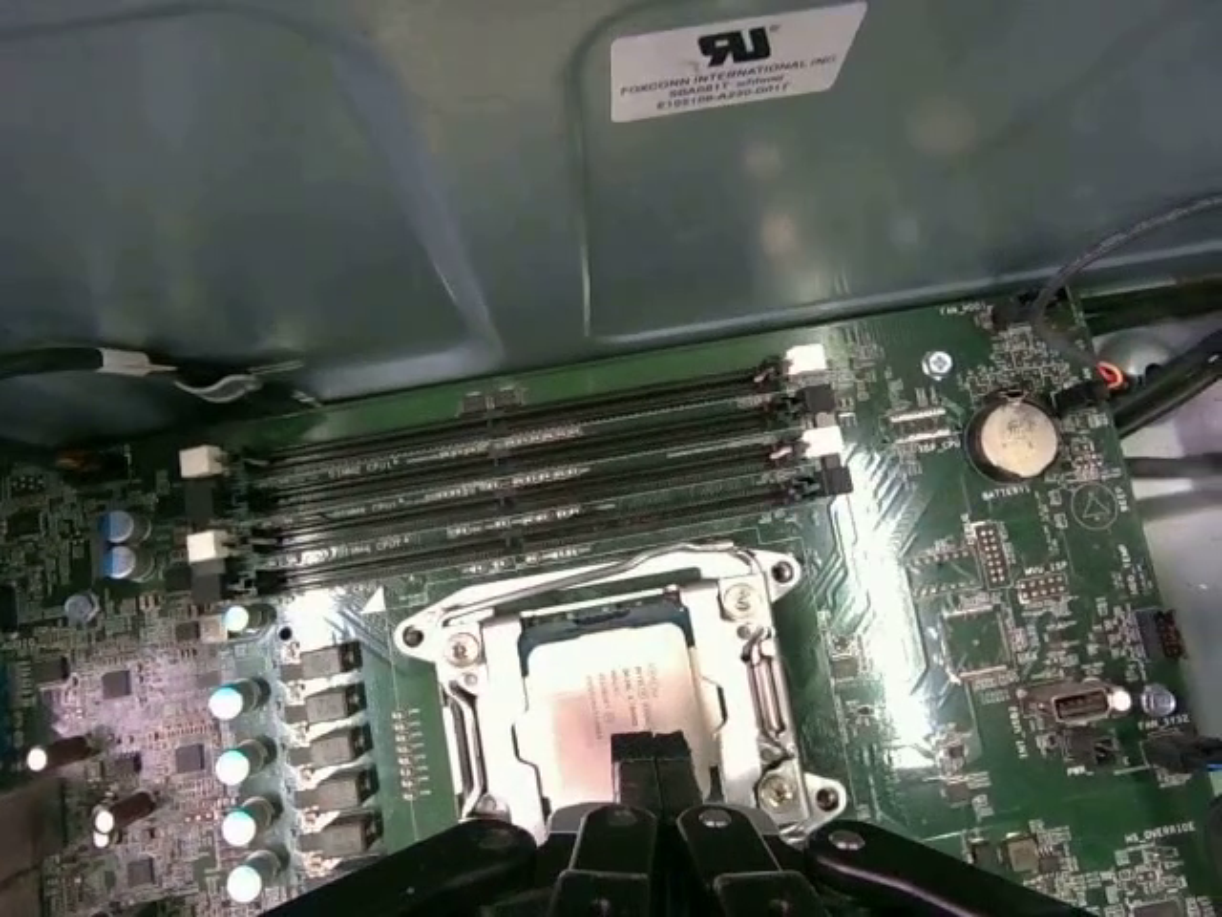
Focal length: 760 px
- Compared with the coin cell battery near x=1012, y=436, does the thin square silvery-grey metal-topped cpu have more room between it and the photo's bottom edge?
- no
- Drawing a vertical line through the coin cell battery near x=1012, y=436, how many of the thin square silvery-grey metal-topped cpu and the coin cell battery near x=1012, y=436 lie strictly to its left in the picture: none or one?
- one
